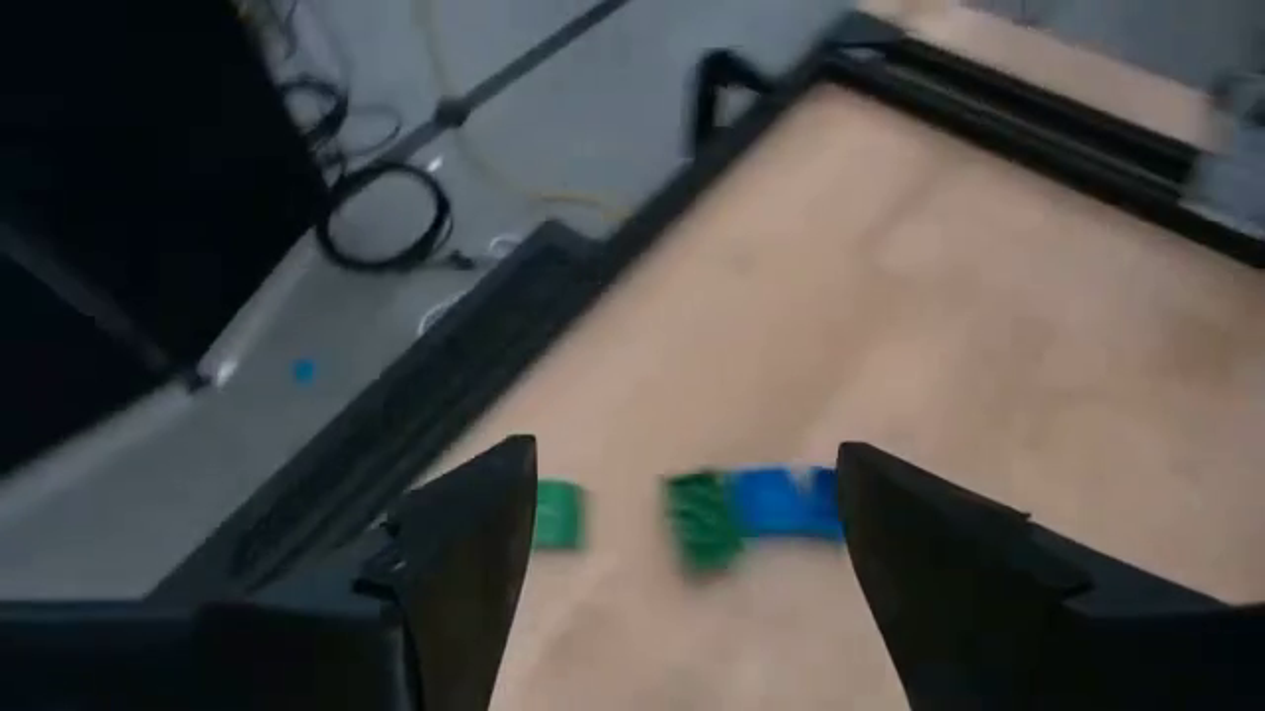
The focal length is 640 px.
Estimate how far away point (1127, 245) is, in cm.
44.2
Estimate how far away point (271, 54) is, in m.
1.935
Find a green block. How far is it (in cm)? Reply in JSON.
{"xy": [560, 496], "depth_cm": 32.8}
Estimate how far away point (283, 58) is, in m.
1.923
